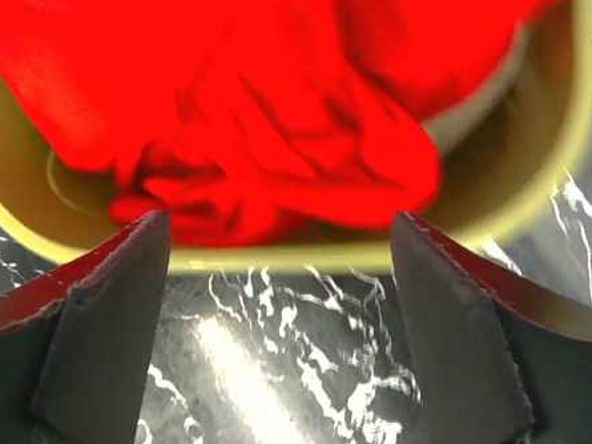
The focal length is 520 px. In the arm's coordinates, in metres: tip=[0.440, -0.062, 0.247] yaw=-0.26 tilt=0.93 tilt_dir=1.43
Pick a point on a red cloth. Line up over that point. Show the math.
Red cloth: pixel (228, 41)
Going straight down, the gripper lands at: (304, 213)
Gap right in the picture ≈ -0.023 m
Gap up in the picture ≈ 0.061 m
Picture right, in the arm's axes = (cos(yaw), sin(yaw)) = (cos(-0.26), sin(-0.26)) = (0.966, -0.257)
Picture up, in the arm's axes = (-sin(yaw), cos(yaw)) = (0.257, 0.966)
Move = gap right × picture right + gap up × picture up = -0.023 × (0.966, -0.257) + 0.061 × (0.257, 0.966) = (-0.007, 0.065) m
Target = tip + move = (0.440, -0.062) + (-0.007, 0.065) = (0.433, 0.003) m
Length of the move = √((-0.007)² + 0.065²) = 0.065 m
Lined up before the move (within 0.02 m)? 0.065 ≥ 0.02, so no
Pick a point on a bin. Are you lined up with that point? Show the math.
Bin: pixel (508, 168)
Going straight down, the gripper lands at: (304, 213)
Gap right in the picture ≈ 0.085 m
Gap up in the picture ≈ 0.018 m
Picture right, in the arm's axes = (cos(yaw), sin(yaw)) = (cos(-0.26), sin(-0.26)) = (0.966, -0.257)
Picture up, in the arm's axes = (-sin(yaw), cos(yaw)) = (0.257, 0.966)
Move = gap right × picture right + gap up × picture up = 0.085 × (0.966, -0.257) + 0.018 × (0.257, 0.966) = (0.087, -0.004) m
Target = tip + move = (0.440, -0.062) + (0.087, -0.004) = (0.527, -0.066) m
Length of the move = √(0.087² + (-0.004)²) = 0.087 m
Lined up (within 0.02 m)? 0.087 ≥ 0.02, so no
